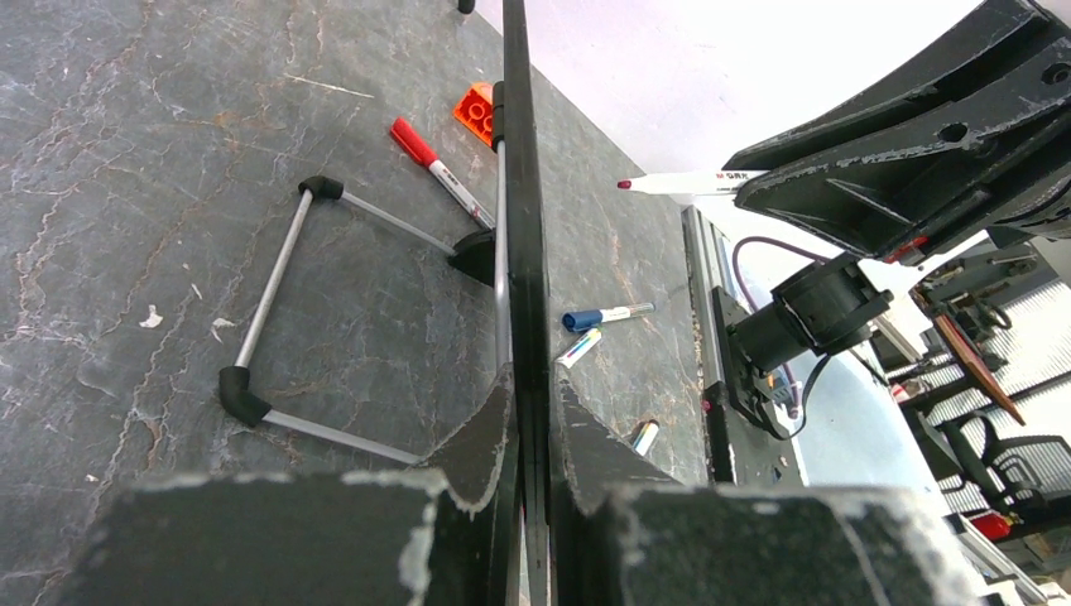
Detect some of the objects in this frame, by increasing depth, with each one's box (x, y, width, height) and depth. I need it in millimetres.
1. red marker: [390, 117, 105, 113]; 396 mm
2. blue marker: [562, 303, 93, 30]; 407 mm
3. orange toy brick: [453, 82, 40, 64]; 479 mm
4. black office chair: [937, 412, 134, 103]; 2667 mm

